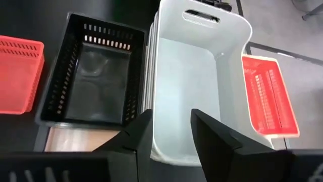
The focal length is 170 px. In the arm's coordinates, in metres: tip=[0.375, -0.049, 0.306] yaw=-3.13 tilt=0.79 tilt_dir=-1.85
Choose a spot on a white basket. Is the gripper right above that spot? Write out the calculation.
White basket: pixel (199, 86)
Going straight down, the gripper lands at: (127, 147)
Error right in the image ~ 0.098 m
Error up in the image ~ 0.094 m
Image right, in the arm's axes = (cos(yaw), sin(yaw)) = (cos(-3.13), sin(-3.13)) = (-1.000, -0.012)
Image up, in the arm's axes = (-sin(yaw), cos(yaw)) = (0.012, -1.000)
Move = error right * image right + error up * image up = 0.098 * (-1.000, -0.012) + 0.094 * (0.012, -1.000) = (-0.097, -0.095) m
Target = tip + move = (0.375, -0.049) + (-0.097, -0.095) = (0.278, -0.144) m
Distance to move = sqrt((-0.097)**2 + (-0.095)**2) = 0.136 m
Lined up (within 0.02 m)? 0.136 >= 0.02, so no
